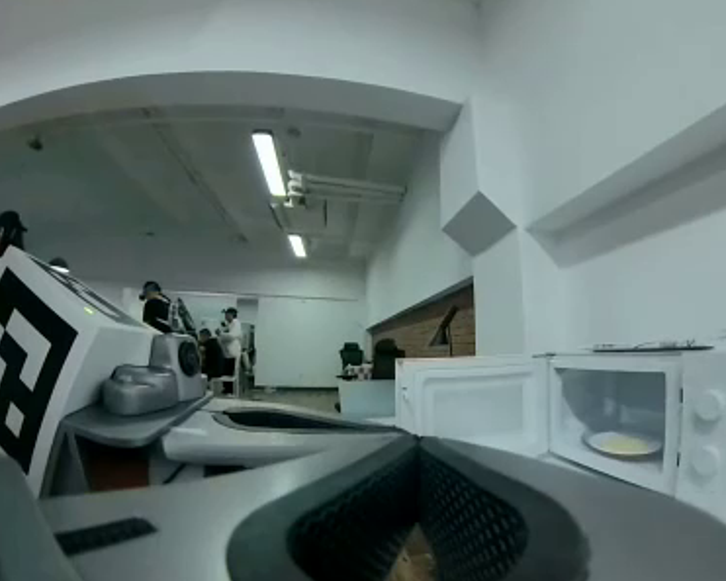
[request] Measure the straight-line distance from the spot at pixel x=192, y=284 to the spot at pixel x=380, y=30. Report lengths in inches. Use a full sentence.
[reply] The Euclidean distance from the spot at pixel x=192, y=284 to the spot at pixel x=380, y=30 measures 242.7 in.
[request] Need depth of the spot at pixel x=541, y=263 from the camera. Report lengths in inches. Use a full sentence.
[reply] Measured from the camera, the spot at pixel x=541, y=263 is 38.7 in away.
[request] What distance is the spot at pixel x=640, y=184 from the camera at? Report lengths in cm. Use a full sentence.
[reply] The z-distance from the camera to the spot at pixel x=640, y=184 is 59.6 cm.
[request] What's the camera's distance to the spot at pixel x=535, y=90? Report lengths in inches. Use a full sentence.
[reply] The spot at pixel x=535, y=90 lies at roughly 35.9 in from the camera.
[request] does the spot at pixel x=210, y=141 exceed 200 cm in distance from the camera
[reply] yes
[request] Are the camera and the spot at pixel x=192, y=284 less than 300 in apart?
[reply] yes
